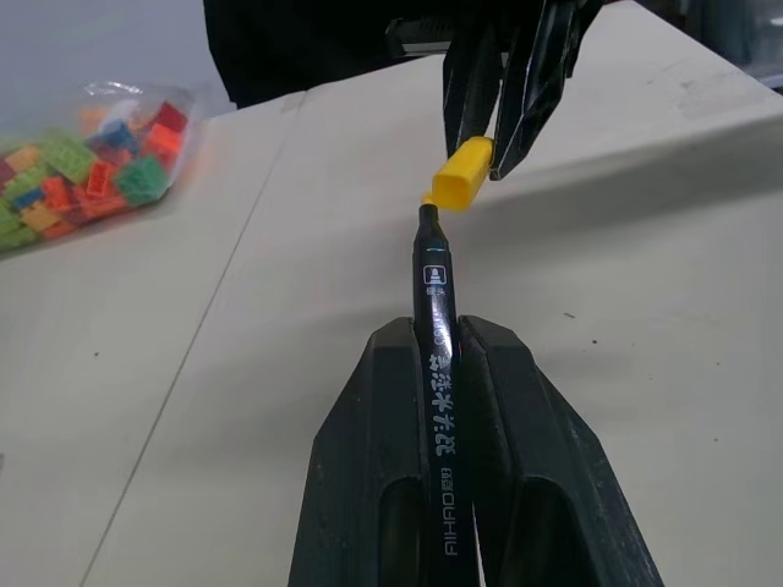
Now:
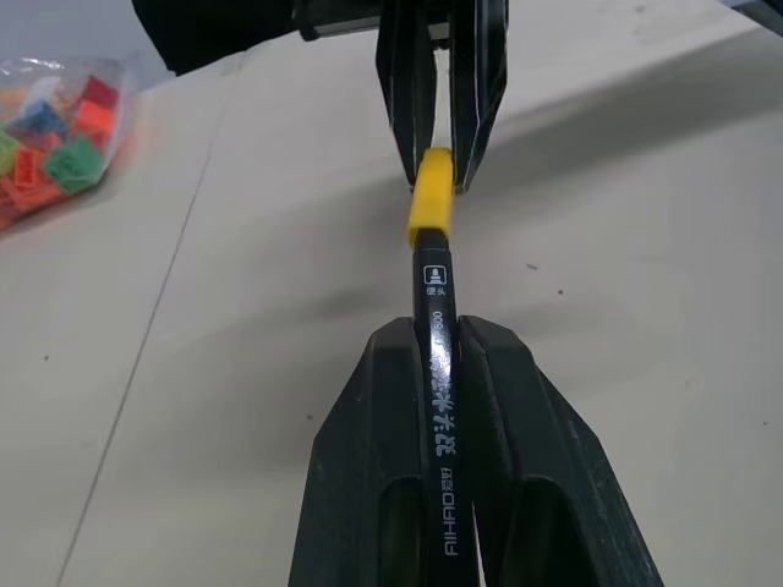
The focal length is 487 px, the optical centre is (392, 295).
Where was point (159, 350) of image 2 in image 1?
[204, 357]
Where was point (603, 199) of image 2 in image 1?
[641, 257]
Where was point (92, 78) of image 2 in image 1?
[165, 104]
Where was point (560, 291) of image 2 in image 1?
[595, 341]
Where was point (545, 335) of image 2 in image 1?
[577, 379]
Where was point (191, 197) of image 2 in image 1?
[245, 219]
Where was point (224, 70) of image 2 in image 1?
[285, 106]
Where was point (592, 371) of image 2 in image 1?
[622, 417]
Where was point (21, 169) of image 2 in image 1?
[94, 180]
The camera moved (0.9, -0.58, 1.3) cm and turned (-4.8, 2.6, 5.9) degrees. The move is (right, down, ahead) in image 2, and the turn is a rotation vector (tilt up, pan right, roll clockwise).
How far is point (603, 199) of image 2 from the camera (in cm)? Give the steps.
Same point in image 1: (641, 257)
Lens distortion: small
Corrected for the turn = (641, 257) rotated by (4.8, -2.6, -5.9) degrees = (609, 193)
Parallax in x = 609 − 603 = 6 px, too small to triangulate
Depth ≈ 22.9 cm
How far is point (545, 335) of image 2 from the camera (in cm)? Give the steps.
Same point in image 1: (577, 379)
Lens distortion: small
Corrected for the turn = (577, 379) rotated by (4.8, -2.6, -5.9) degrees = (556, 319)
Parallax in y = 319 − 335 = -16 px
Pixels from centre = 319 − 295 = 24 px
Depth = (focal length × move down − pixels from centre × move ahead) / parallax = (487 × (-0.58) − 24 × 1.3) / (-16) = (-282.46 − 31.2) / (-16) = -313.66 / (-16) = 19.6 cm
